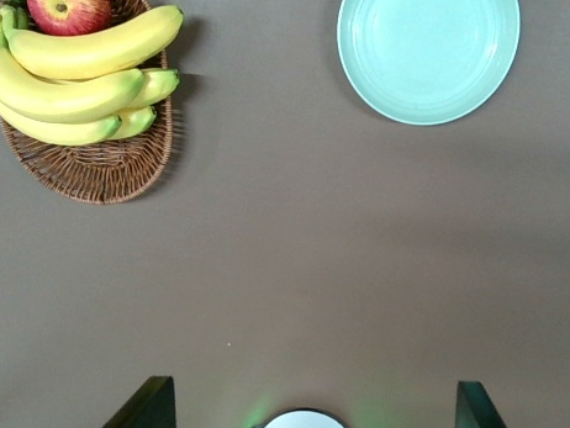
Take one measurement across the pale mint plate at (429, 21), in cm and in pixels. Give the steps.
Physical size: about 19.8 cm
Opposite edges: (338, 20), (519, 35)
Size in pixels = sqrt((519 - 338)^2 + (35 - 20)^2) = 182 px
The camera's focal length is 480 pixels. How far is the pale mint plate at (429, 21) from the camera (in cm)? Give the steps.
Distance from the camera = focal length * physical size / size in pixels = 480 * 19.8 / 182 = 52.2 cm
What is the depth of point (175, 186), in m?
0.611
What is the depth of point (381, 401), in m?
0.718
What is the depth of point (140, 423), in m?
0.124
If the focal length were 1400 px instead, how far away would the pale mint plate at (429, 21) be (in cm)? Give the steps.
Distance from the camera = focal length * physical size / size in pixels = 1400 * 19.8 / 182 = 152.3 cm
